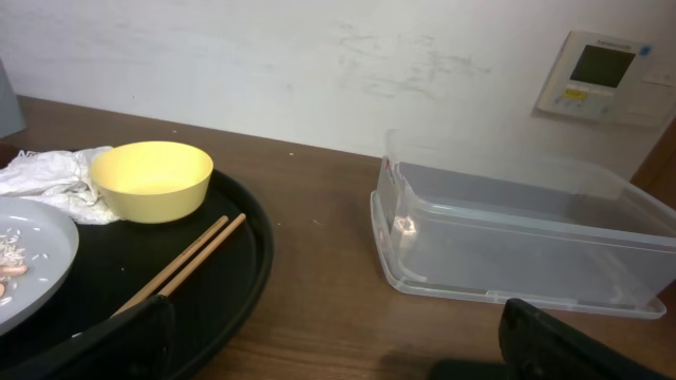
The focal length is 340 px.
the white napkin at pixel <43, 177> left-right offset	12 inches to the left
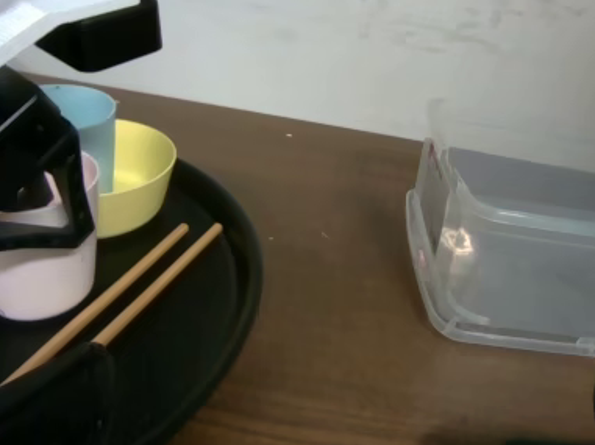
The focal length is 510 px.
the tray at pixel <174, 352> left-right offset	4 inches to the left
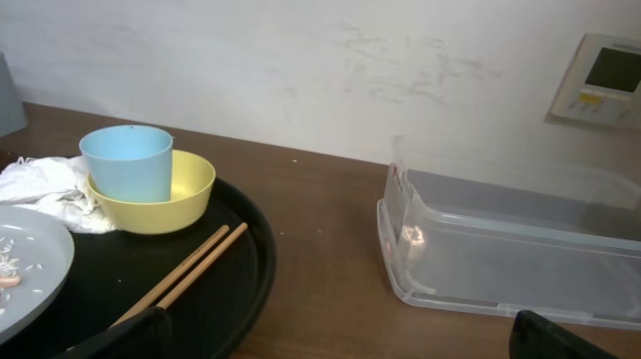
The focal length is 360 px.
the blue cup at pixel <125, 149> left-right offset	9 inches to the left
